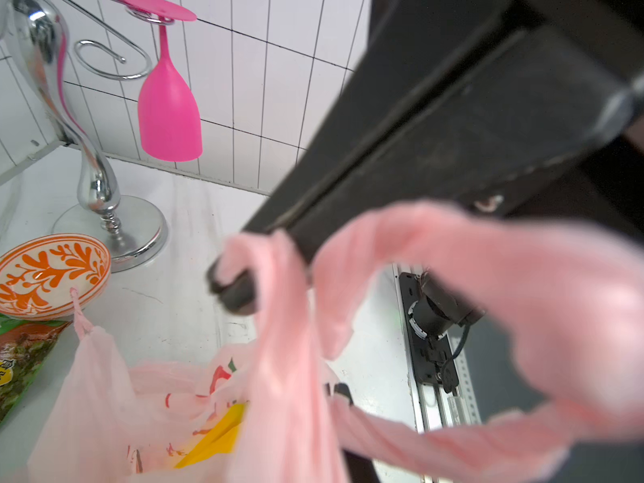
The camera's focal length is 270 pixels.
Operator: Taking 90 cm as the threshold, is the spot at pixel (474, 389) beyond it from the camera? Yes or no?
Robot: no
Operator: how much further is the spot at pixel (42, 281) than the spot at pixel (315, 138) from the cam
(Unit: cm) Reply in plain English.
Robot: About 29.4 cm.
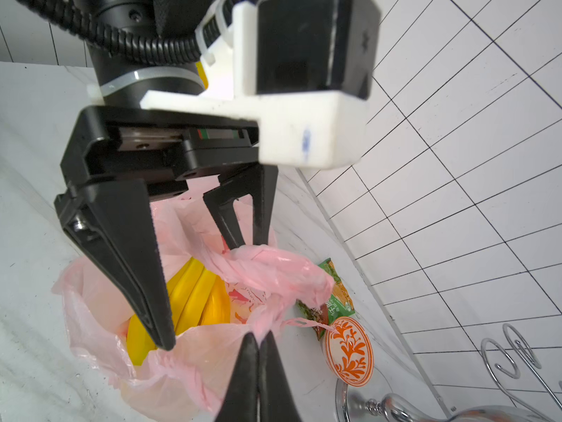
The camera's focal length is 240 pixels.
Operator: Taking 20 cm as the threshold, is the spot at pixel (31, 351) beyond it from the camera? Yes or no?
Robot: yes
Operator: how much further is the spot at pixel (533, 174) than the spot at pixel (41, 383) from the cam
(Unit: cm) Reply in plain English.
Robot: About 18.0 cm.
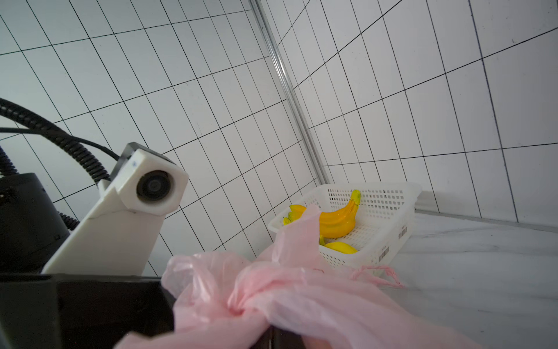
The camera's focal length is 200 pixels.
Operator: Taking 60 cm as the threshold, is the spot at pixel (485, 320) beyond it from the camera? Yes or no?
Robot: no
